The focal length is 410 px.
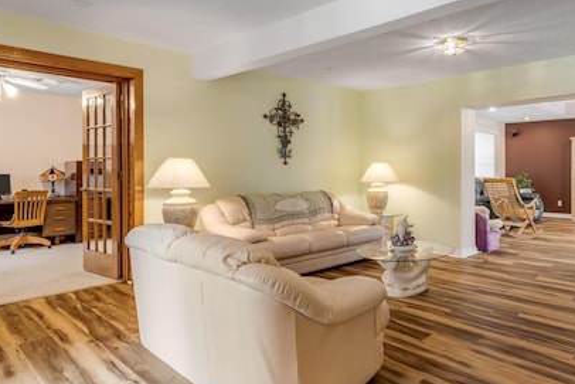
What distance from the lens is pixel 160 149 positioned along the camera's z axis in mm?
4597

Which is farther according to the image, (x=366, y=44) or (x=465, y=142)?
(x=465, y=142)

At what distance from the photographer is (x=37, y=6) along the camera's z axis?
3490 millimetres

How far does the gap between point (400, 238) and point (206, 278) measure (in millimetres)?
2247

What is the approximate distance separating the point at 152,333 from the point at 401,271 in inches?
86.0

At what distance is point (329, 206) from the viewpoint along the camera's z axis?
559cm

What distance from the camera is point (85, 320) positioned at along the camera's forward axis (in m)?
3.50

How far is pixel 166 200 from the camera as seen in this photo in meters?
4.64

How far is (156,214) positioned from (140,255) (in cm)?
193

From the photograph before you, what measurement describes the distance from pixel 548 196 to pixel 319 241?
25.1 feet

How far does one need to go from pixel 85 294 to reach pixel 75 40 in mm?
2428

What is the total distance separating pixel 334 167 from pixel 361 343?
4347mm

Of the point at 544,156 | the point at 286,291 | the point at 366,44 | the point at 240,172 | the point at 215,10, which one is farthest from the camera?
the point at 544,156

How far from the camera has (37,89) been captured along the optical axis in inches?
286

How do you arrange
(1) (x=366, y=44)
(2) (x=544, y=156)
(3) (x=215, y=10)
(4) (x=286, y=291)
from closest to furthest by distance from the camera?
(4) (x=286, y=291) < (3) (x=215, y=10) < (1) (x=366, y=44) < (2) (x=544, y=156)

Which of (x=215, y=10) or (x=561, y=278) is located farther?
(x=561, y=278)

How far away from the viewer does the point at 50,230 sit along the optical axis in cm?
694

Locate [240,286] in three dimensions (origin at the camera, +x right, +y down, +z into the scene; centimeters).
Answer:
(-21, 43, 192)

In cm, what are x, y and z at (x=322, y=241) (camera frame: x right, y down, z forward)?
(42, 56, 470)

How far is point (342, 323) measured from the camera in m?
2.02

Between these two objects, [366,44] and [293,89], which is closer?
[366,44]

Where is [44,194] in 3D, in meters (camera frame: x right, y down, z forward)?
(-3.56, 0.03, 6.51)

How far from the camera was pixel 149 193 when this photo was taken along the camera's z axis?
4564 mm
